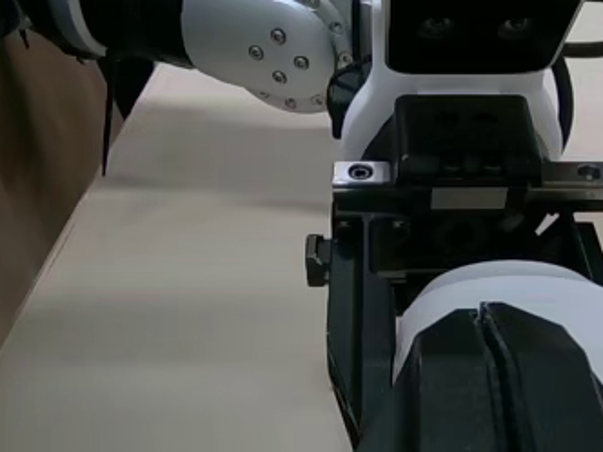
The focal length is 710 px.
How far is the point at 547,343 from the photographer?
0.241ft

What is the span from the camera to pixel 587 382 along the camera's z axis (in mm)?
67

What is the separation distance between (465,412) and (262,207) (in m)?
0.252

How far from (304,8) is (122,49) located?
3.13 inches

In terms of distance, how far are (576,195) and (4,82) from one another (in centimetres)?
61.2

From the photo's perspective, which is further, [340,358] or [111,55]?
[111,55]

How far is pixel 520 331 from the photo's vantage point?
7.8 centimetres

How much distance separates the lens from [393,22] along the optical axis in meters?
0.151

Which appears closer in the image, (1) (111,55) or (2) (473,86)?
(2) (473,86)

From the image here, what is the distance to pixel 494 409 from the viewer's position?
2.61 inches

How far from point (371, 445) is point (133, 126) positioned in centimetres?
33.7

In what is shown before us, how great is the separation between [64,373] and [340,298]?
0.390 feet

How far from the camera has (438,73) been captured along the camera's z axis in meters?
0.171

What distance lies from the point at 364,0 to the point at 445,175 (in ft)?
0.331

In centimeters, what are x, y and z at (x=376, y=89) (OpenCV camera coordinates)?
(1.9, -3.4, 18.2)

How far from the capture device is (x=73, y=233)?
12.13 inches

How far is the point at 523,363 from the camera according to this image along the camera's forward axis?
0.227 ft

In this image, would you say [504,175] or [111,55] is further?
[111,55]

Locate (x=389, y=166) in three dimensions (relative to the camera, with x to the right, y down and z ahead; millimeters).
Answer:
(22, -14, 174)

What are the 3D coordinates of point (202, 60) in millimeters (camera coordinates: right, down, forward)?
(-35, -60, 274)

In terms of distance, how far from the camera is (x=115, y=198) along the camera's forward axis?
328 mm
